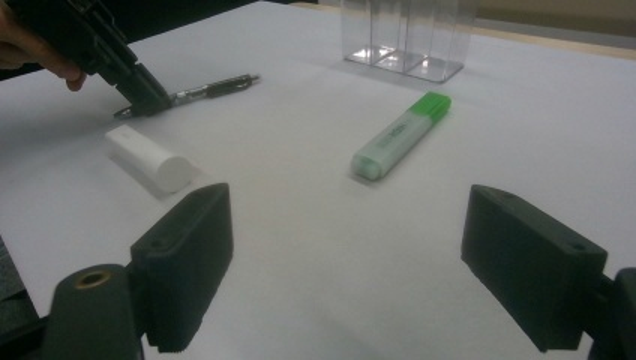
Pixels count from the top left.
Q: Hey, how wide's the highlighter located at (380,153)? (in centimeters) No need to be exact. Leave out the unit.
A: 2
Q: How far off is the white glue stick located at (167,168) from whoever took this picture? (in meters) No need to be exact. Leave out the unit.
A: 0.22
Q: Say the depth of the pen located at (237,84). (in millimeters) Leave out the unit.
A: 348
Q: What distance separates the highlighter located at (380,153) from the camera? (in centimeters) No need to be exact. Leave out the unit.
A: 22
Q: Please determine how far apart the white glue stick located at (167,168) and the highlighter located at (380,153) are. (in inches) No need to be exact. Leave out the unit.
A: 6
